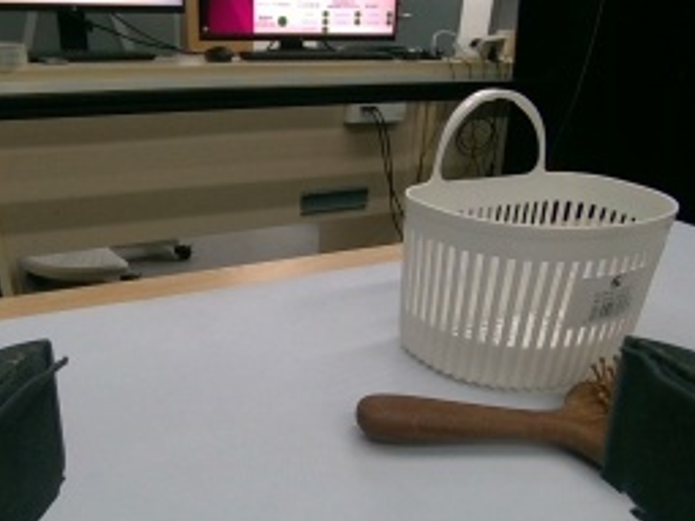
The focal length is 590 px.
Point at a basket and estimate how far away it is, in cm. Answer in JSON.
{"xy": [532, 246], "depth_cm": 29.7}
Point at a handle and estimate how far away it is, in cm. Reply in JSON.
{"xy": [494, 94], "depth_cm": 36.4}
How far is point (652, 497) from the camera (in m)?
0.08
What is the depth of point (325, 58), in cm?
177.1
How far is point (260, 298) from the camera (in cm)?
46.2
